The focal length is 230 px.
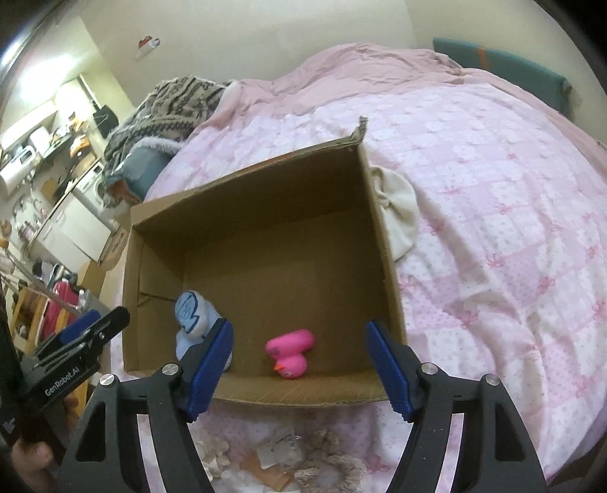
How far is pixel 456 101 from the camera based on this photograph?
456mm

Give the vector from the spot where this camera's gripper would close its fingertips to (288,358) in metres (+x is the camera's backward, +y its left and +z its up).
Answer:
(-0.079, 0.013, -0.054)

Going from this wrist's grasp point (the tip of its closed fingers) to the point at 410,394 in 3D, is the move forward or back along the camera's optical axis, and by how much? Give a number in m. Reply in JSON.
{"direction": "back", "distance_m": 0.066}

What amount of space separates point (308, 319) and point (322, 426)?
11.2 centimetres

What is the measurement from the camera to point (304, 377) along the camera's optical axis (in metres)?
0.206

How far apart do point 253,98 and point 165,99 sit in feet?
1.498

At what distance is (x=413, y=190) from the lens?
0.898 feet

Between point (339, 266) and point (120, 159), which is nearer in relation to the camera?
point (339, 266)

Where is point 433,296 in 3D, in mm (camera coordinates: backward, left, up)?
(-228, -146, -37)

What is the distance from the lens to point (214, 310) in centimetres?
26.1

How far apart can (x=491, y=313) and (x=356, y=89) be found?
0.961 meters

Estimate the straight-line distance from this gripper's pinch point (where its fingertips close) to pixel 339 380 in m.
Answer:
0.088

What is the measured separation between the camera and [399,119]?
451 millimetres

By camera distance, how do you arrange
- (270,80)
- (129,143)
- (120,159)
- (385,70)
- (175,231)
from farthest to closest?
1. (270,80)
2. (385,70)
3. (120,159)
4. (129,143)
5. (175,231)

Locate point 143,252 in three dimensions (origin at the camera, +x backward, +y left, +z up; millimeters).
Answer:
(-253, 205, 14)

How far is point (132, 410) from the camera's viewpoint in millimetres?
56

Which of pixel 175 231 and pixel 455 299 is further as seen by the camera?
pixel 175 231

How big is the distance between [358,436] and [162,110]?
102.2 cm

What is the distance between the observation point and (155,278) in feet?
0.872

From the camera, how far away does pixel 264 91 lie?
1055 mm

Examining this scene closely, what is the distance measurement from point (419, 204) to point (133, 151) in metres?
0.720

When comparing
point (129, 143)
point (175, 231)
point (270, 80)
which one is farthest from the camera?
point (270, 80)

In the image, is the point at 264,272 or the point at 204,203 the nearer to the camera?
the point at 204,203

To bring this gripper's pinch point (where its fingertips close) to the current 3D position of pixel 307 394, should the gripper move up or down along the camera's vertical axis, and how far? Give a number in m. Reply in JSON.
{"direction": "down", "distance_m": 0.058}

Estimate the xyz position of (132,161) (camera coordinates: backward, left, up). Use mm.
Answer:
(-459, 452, 271)

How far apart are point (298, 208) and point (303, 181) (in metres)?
0.048

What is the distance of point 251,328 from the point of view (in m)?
0.257
